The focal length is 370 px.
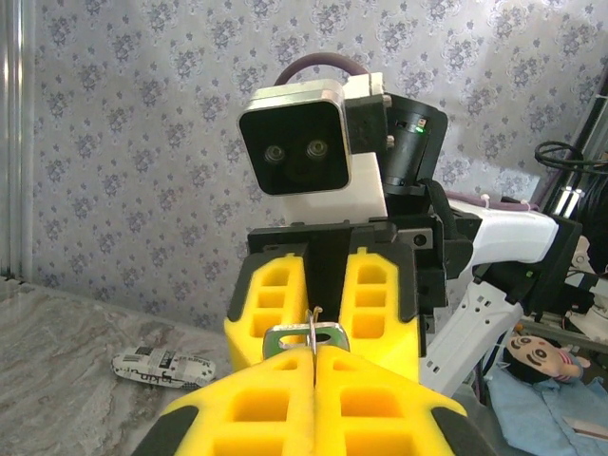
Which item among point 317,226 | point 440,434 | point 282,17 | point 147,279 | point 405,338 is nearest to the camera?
point 440,434

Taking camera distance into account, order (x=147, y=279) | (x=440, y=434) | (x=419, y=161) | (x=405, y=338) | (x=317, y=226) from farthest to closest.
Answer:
(x=147, y=279)
(x=419, y=161)
(x=317, y=226)
(x=405, y=338)
(x=440, y=434)

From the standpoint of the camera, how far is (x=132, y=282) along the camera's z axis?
81.1 centimetres

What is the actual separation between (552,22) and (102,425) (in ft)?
3.03

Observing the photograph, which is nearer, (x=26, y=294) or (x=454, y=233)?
(x=454, y=233)

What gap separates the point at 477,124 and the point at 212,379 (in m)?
0.64

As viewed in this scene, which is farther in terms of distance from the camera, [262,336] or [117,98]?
[117,98]

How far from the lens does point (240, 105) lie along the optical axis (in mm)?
684

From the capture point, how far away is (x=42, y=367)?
569 millimetres

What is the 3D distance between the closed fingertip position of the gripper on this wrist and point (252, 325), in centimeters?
4.4

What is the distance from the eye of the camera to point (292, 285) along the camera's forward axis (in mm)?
144

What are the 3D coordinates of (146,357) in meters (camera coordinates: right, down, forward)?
(-0.258, 0.205, 0.589)

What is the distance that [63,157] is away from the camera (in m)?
0.74

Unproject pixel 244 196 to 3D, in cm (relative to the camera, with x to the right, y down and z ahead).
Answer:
(-12.6, -6.4, 73.6)

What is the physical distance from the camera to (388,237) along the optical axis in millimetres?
156

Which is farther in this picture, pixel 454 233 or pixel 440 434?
pixel 454 233

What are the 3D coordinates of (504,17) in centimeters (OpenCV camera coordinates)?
(32.6, -35.0, 61.1)

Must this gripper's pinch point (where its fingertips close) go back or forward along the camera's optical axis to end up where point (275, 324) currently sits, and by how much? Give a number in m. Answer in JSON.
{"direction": "forward", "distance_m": 0.040}

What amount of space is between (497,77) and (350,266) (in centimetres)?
64.7

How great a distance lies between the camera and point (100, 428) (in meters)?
0.50

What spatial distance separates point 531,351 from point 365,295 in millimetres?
911

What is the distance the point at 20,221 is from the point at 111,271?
20.6cm

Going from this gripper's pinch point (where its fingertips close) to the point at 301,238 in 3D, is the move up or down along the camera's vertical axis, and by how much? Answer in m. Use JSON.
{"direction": "up", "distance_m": 0.030}

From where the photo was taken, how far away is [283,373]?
0.07m

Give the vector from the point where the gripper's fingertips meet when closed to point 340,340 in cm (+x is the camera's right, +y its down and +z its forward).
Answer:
(0.8, -0.2, 1.6)

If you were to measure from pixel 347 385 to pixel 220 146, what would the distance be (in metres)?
0.69

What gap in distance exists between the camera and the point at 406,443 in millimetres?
58
